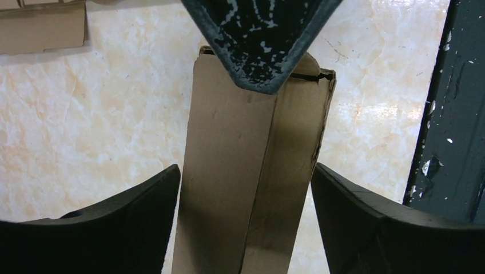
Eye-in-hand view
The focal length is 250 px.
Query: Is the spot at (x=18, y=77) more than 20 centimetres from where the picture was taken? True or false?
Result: true
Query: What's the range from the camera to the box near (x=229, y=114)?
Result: 10.2 centimetres
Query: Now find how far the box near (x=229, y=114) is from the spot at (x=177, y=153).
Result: 25.5 centimetres
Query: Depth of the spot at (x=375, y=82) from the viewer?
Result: 26.1 centimetres
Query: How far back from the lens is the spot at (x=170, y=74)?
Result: 31.8 centimetres
